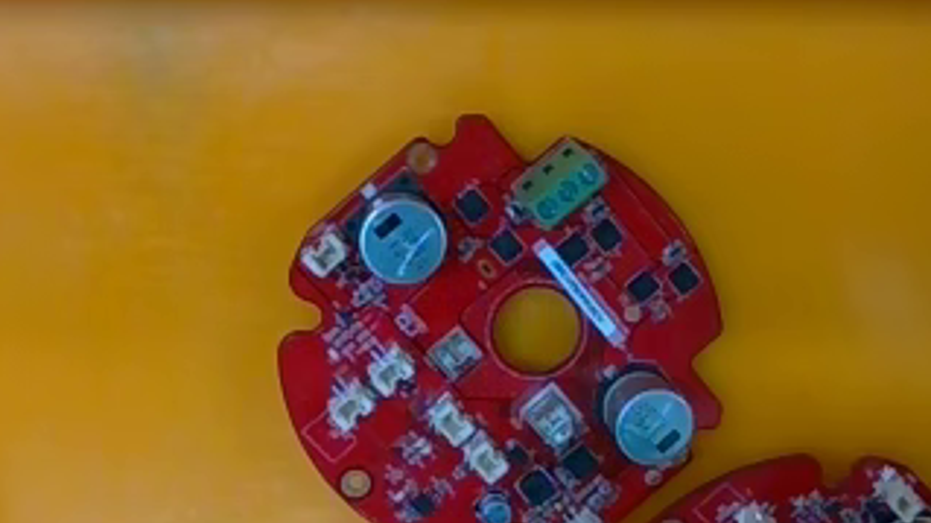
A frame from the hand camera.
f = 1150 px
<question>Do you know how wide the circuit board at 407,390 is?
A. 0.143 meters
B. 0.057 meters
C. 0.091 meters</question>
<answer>C. 0.091 meters</answer>
